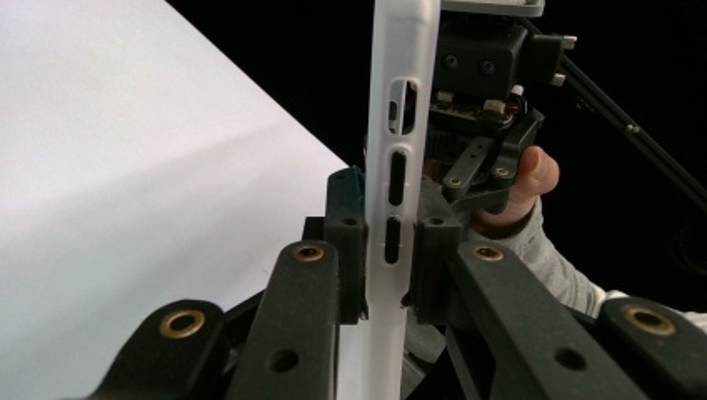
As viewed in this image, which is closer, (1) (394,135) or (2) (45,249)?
(1) (394,135)

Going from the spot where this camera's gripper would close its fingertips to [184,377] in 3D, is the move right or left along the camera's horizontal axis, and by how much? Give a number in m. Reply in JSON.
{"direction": "left", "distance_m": 0.032}

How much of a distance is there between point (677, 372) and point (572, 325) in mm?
13

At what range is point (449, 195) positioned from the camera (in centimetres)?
15.3

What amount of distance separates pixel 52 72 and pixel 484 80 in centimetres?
31.5

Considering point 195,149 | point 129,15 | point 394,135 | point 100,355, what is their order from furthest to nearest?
1. point 129,15
2. point 195,149
3. point 100,355
4. point 394,135

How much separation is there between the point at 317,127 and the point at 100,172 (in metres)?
0.904

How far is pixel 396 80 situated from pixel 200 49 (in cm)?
48.5

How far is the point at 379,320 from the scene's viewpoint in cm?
9.4

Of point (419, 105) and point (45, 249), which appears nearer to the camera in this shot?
point (419, 105)

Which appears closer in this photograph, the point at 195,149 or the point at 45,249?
the point at 45,249

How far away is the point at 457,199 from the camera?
154 millimetres

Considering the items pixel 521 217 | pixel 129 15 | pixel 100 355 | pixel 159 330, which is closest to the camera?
pixel 159 330

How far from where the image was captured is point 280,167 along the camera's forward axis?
41.1cm

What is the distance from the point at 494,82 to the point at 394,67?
127 millimetres

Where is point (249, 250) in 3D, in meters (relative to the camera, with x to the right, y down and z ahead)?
(-0.083, 0.041, 0.290)

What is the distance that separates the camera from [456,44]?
0.573 feet

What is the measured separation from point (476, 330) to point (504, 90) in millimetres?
145

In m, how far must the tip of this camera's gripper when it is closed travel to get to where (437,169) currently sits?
0.113

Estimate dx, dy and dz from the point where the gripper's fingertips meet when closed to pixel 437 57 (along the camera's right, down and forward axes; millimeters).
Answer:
(34, -75, 74)

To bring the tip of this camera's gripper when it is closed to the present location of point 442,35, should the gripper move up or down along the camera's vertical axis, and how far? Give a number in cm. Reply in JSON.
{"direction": "up", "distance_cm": 8.3}

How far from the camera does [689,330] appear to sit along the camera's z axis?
5.7cm

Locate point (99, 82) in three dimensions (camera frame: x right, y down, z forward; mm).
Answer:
(-214, -100, 304)

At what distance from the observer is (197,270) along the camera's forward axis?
9.65 inches

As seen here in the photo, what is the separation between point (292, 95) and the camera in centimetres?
110.0

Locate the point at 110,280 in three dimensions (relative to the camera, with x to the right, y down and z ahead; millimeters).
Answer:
(-136, 45, 202)

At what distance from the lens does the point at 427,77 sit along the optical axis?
75 millimetres
